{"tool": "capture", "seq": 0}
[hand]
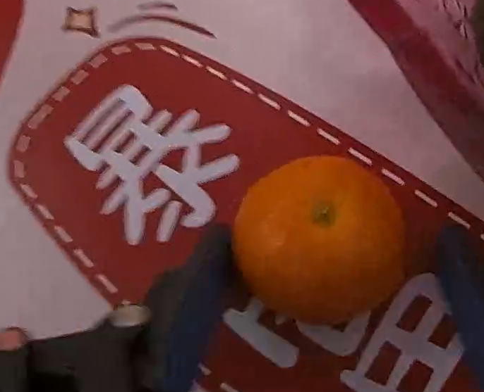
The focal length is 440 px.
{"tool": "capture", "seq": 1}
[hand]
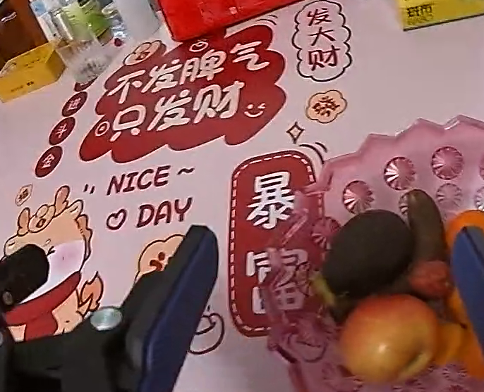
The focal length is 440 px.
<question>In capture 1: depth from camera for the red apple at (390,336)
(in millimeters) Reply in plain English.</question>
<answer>The distance from the camera to the red apple at (390,336) is 245 mm.</answer>
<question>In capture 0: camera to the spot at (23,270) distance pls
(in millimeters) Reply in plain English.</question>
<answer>From where the picture was taken, the spot at (23,270) is about 145 mm away.</answer>
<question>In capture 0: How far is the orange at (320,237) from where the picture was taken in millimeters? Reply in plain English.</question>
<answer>Relative to the camera, the orange at (320,237) sits at a depth of 98 mm.</answer>
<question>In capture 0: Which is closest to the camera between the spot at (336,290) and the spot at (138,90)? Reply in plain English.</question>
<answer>Between the spot at (336,290) and the spot at (138,90), the lens is nearest to the spot at (336,290).</answer>
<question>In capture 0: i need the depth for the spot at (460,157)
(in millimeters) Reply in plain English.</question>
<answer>Judging by eye, the spot at (460,157) is 135 mm from the camera.</answer>
